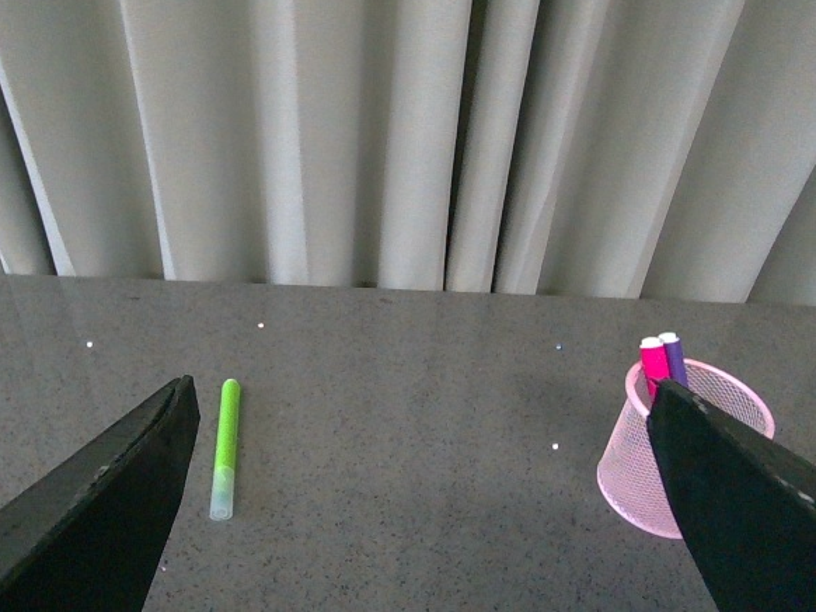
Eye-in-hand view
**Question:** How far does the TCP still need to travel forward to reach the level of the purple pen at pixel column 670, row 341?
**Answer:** 226mm

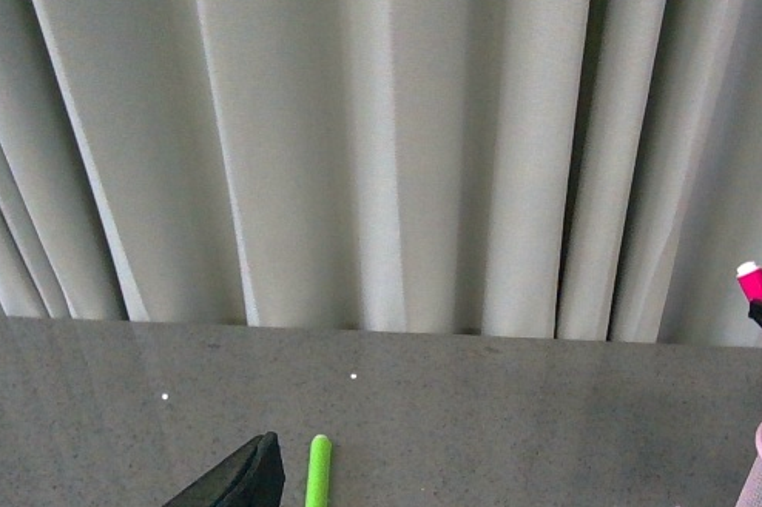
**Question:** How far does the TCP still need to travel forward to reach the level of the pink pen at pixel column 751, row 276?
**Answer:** 212mm

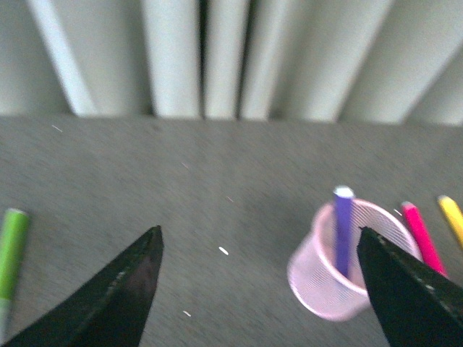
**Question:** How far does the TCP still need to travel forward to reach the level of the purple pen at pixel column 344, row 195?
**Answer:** 132mm

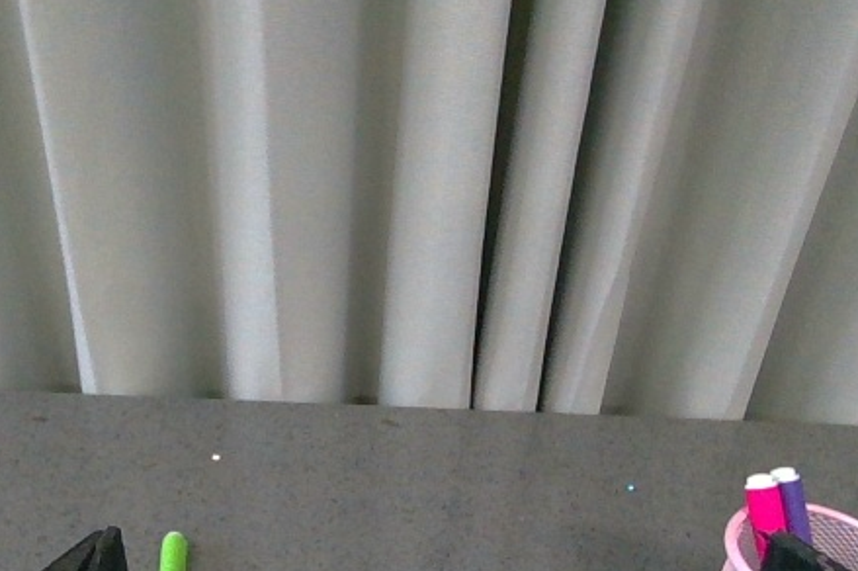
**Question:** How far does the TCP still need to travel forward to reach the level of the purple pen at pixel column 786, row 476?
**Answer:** 227mm

